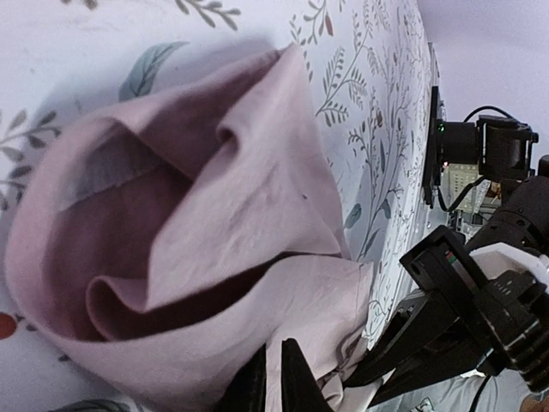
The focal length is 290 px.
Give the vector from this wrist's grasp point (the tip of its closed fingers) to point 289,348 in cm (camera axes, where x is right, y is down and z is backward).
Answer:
(0.5, -0.7, 1.1)

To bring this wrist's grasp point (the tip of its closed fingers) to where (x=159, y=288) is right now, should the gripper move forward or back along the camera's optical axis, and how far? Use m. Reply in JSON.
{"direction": "back", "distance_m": 0.033}

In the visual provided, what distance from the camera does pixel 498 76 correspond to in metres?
0.428

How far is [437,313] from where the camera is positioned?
0.126 m

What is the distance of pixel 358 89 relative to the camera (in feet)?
0.490

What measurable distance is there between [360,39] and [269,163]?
0.119m

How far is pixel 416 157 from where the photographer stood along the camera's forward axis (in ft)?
0.950

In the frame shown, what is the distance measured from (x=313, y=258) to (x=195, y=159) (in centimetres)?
6.3

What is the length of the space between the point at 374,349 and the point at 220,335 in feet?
0.419

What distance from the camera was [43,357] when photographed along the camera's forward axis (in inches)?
1.63

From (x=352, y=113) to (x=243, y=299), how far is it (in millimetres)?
109

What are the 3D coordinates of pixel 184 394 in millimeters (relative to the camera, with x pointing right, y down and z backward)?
(-24, 52, -65)

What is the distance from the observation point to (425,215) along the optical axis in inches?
14.05

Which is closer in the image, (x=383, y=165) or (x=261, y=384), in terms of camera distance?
(x=261, y=384)

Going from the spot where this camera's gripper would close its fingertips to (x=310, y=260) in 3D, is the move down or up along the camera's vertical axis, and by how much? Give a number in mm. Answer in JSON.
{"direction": "up", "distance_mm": 30}

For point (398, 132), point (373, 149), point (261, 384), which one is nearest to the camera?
point (261, 384)

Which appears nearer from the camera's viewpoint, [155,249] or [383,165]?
[155,249]

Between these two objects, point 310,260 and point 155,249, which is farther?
point 310,260

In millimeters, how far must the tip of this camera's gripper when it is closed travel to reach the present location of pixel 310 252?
39

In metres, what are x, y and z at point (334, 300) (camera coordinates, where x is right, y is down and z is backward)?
(0.028, 0.045, -0.125)

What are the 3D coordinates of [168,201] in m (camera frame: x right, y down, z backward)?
(-0.023, 0.000, -0.064)

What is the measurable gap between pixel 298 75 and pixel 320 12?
0.155 feet

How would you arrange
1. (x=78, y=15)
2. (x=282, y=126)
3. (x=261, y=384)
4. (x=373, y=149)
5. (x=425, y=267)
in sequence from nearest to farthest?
(x=78, y=15) < (x=261, y=384) < (x=282, y=126) < (x=425, y=267) < (x=373, y=149)

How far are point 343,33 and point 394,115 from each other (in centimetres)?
9.8

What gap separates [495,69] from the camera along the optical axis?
41.7 cm

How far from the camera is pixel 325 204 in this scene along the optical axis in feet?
0.393

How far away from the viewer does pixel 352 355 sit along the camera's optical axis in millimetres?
147
